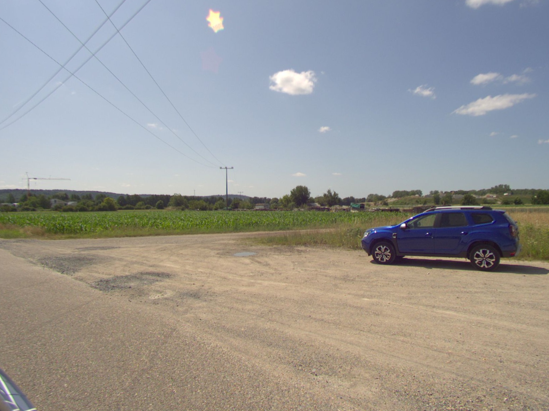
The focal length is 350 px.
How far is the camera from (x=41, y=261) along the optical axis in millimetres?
11828

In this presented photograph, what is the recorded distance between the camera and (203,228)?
2383 cm

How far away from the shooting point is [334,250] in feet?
46.0

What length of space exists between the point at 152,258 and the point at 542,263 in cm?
1234

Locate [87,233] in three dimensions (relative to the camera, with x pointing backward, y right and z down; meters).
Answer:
(-23.33, -12.26, 1.77)

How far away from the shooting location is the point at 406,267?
1015 cm

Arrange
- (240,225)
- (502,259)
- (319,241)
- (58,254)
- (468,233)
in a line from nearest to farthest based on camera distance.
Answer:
1. (468,233)
2. (502,259)
3. (58,254)
4. (319,241)
5. (240,225)

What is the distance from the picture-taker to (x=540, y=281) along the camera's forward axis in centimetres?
765

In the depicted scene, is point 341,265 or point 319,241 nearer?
point 341,265

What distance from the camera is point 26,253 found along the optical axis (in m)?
13.9

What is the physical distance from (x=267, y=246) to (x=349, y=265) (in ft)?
19.8

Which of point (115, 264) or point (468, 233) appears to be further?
point (115, 264)

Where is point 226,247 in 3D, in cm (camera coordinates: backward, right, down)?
(-1552, -210, 179)

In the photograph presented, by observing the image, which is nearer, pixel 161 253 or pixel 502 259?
pixel 502 259

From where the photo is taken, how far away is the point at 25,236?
20.5 metres

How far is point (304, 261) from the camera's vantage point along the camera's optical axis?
11396 mm

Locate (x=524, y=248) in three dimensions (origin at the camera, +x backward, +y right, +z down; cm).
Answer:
(-890, 637, 107)

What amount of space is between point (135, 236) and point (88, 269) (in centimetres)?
1086

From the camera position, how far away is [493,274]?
8818mm

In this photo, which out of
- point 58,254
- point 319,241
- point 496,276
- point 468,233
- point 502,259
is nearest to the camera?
point 496,276

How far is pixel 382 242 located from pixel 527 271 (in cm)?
373

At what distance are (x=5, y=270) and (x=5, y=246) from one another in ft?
27.9

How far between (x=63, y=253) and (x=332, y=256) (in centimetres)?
1025
